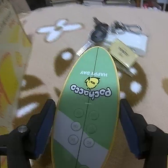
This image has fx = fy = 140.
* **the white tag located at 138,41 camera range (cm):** 23.2
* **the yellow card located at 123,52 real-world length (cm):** 5.1
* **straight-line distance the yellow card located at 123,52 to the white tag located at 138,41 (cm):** 4.0
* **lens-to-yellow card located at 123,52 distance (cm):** 22.0
